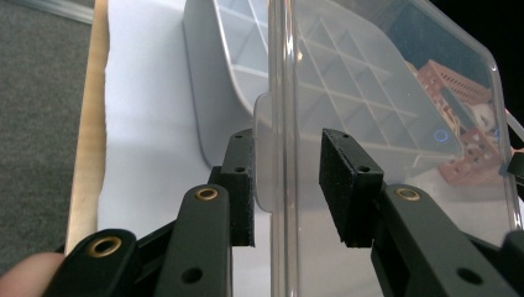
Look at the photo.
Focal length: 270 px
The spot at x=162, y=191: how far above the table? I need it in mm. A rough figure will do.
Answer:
It's 0 mm up.
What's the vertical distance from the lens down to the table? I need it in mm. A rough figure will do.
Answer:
It's 183 mm up.
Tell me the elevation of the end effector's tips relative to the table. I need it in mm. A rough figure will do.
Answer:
The tips are 104 mm up.
